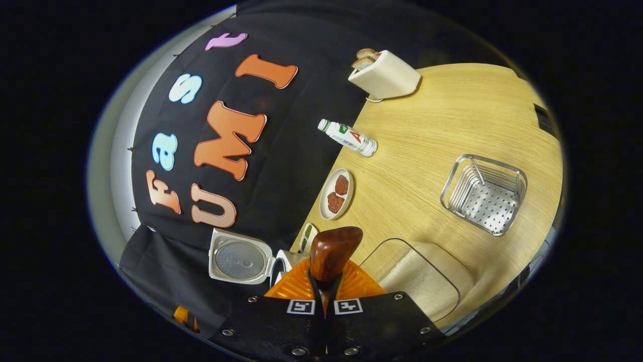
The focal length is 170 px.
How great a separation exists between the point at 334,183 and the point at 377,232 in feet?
1.081

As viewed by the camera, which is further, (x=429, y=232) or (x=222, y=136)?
(x=222, y=136)

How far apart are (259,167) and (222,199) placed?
1.019 ft

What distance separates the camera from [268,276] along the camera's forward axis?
1.587ft

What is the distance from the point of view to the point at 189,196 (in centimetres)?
69.6

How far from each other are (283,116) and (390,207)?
611mm

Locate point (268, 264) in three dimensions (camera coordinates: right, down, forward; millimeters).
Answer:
(-197, 322, 489)

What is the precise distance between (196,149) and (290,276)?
84.3cm

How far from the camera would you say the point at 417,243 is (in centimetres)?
24.4

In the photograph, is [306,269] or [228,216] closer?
[306,269]

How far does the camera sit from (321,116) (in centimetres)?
69.1

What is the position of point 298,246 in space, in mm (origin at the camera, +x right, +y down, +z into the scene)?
(-140, 394, 840)

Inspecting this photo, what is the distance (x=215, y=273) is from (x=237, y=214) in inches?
18.99

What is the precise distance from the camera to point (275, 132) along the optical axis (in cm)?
67.9

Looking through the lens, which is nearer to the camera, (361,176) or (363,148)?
(363,148)

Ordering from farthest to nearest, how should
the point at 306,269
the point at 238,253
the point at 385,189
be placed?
the point at 238,253 > the point at 385,189 > the point at 306,269

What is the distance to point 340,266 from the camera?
0.304ft

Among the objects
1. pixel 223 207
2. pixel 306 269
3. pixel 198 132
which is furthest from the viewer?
pixel 223 207

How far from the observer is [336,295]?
7.5cm

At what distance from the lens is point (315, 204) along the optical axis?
802mm

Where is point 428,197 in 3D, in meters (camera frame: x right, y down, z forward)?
(0.205, 0.027, 0.263)

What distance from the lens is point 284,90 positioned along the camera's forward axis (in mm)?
597

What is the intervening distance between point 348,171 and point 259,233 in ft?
2.327
